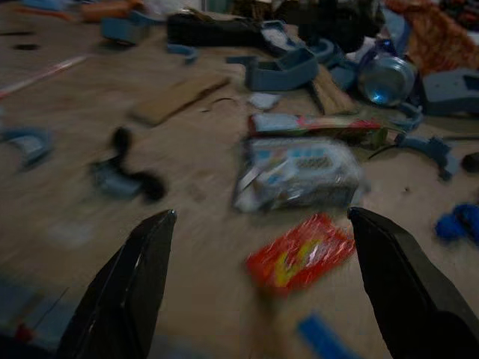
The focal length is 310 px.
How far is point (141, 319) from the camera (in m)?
0.075
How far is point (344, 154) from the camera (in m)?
0.267
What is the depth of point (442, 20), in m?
0.408
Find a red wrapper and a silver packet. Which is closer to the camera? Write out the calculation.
Red wrapper: pixel (300, 250), depth ≈ 20.5 cm
Silver packet: pixel (299, 171), depth ≈ 24.6 cm
Comparison: 20.5 < 24.6
Answer: red wrapper
